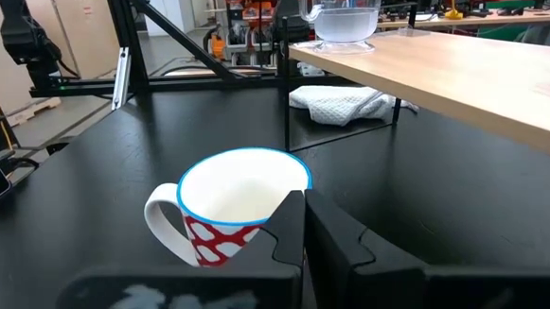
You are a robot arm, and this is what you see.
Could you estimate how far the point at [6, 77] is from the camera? Somewhere near 94.4 inches.
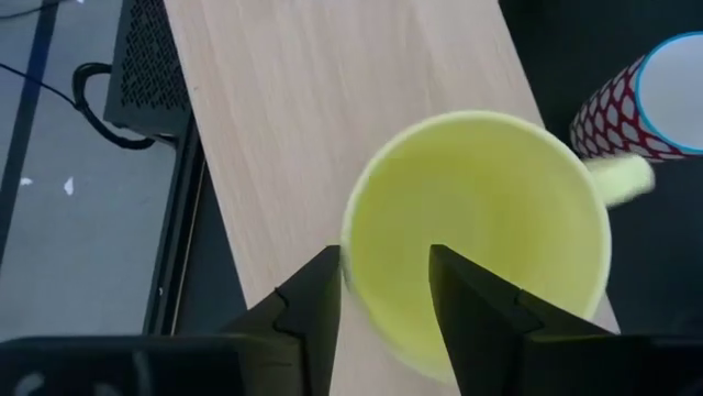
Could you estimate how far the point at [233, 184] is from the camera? Somewhere near 8.2 inches.
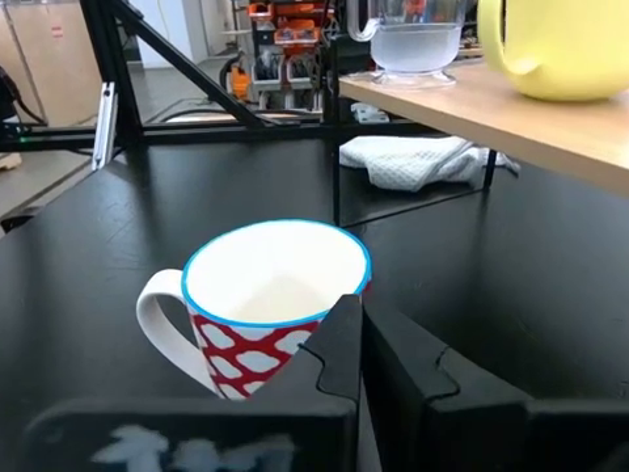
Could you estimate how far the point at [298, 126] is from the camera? Somewhere near 27.3 inches.
